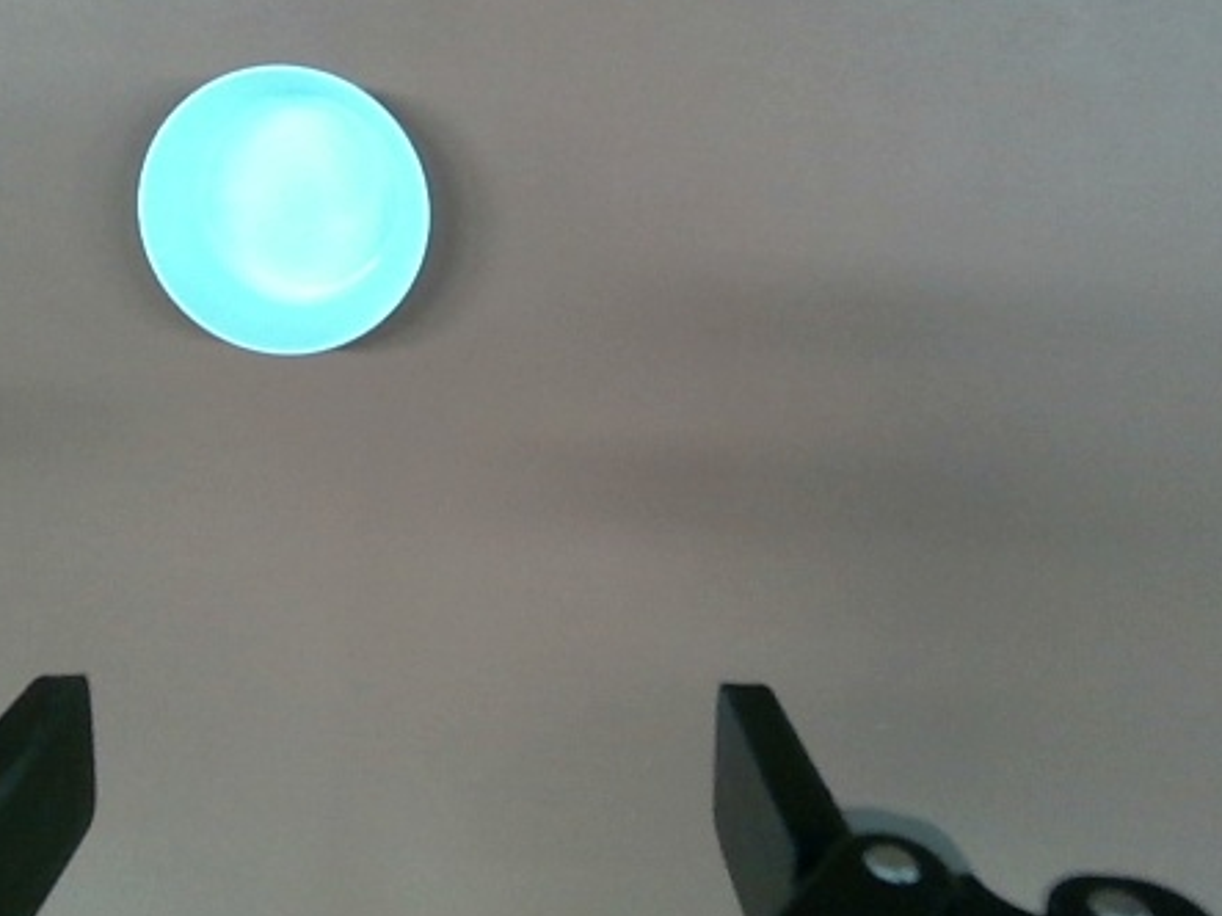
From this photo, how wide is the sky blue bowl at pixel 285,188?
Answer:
around 12.2 cm
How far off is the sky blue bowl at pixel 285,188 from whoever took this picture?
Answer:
around 47.7 cm
